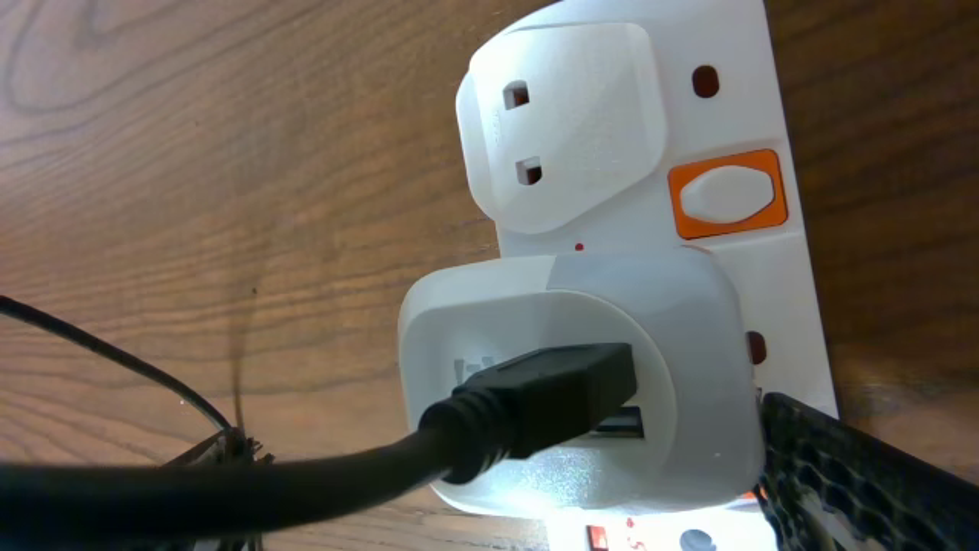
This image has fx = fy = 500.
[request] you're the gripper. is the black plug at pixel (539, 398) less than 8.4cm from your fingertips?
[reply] Yes.
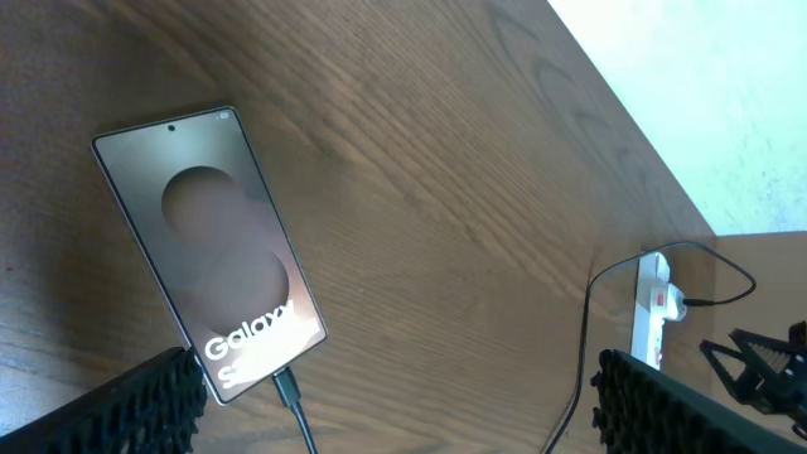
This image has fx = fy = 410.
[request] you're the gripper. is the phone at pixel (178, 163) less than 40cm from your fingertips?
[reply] Yes.
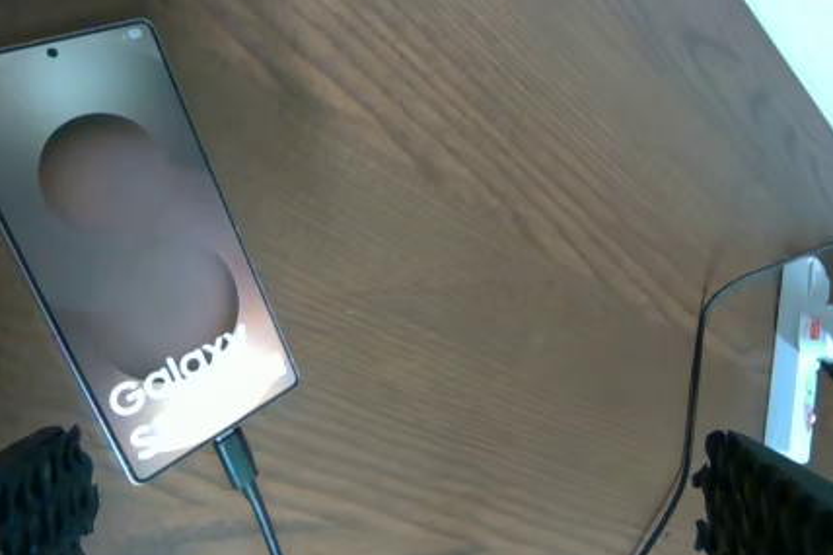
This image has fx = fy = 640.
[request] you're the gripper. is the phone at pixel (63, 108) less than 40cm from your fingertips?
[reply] Yes.
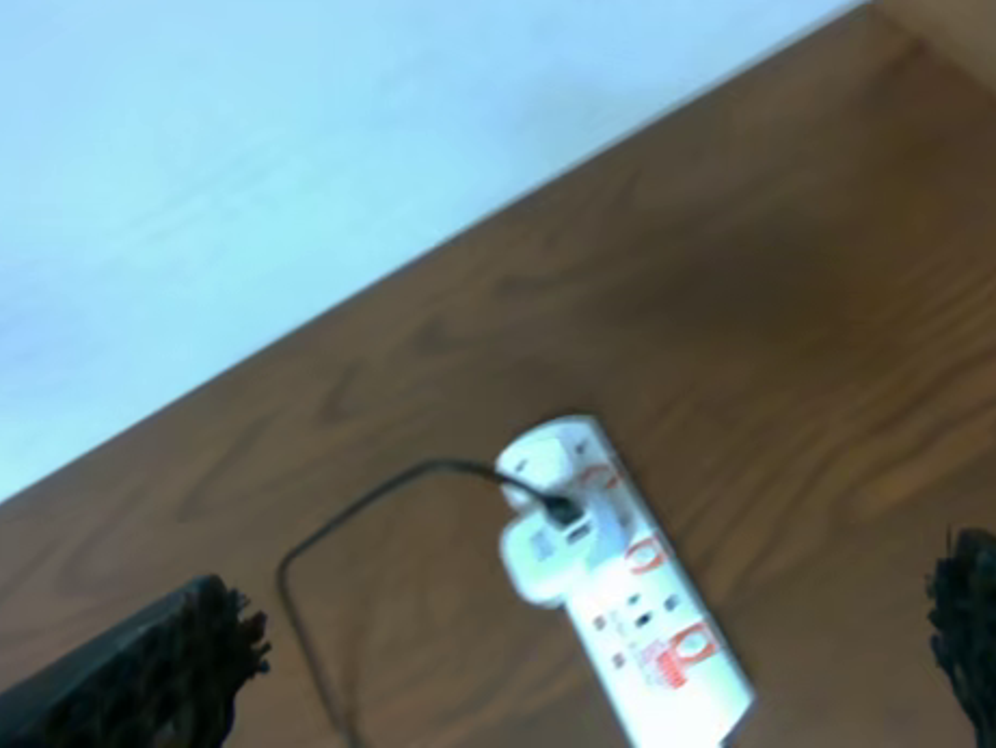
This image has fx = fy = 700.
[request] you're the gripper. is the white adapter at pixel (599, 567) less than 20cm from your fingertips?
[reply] No.
